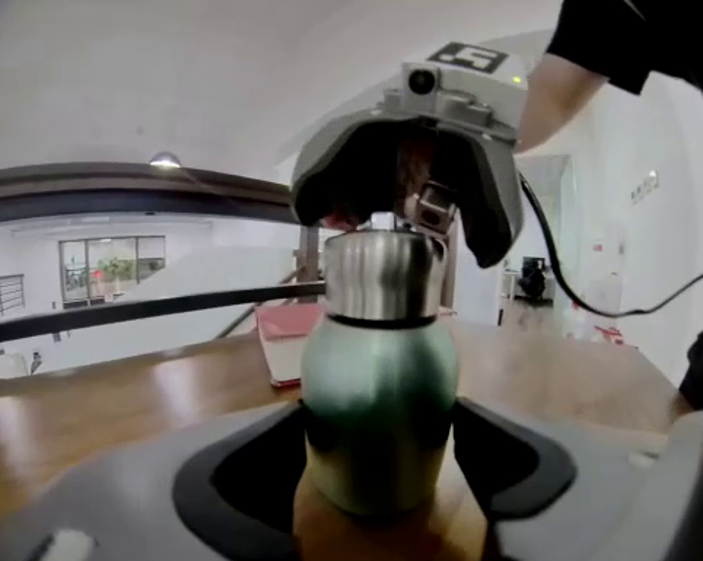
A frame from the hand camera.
What's the distance from my viewpoint to the surface at (x=302, y=112)? Round it. Write numbers in words.

one hundred eighty-nine centimetres

Could you check which is nearer to the camera, the surface at (x=220, y=261) or the surface at (x=293, y=273)?

the surface at (x=220, y=261)

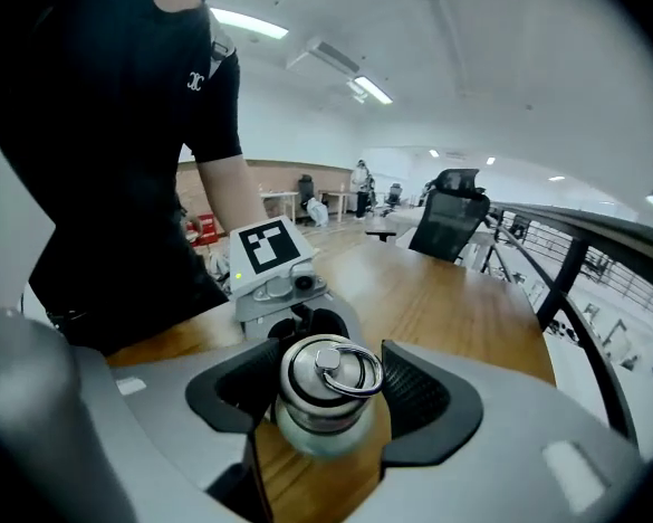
What's the distance from my viewpoint to the black office chair seen at (x=450, y=226)? Round it. Write numbers in words.

eighty-five centimetres

Could you check which is nearer to the camera, the surface at (x=459, y=329) or the surface at (x=332, y=180)?

the surface at (x=459, y=329)

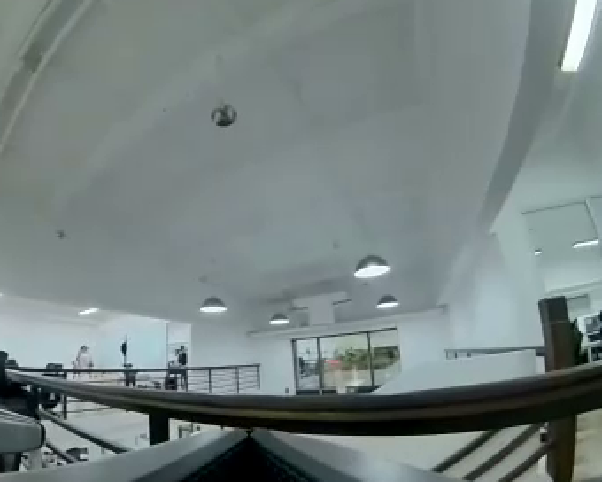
What's the distance from my viewpoint to the surface at (x=452, y=454)? Round it. Write numbers in words.

one hundred thirty-one centimetres

Could you check which is nearer to the camera, the surface at (x=397, y=234) or the surface at (x=202, y=146)?

the surface at (x=202, y=146)

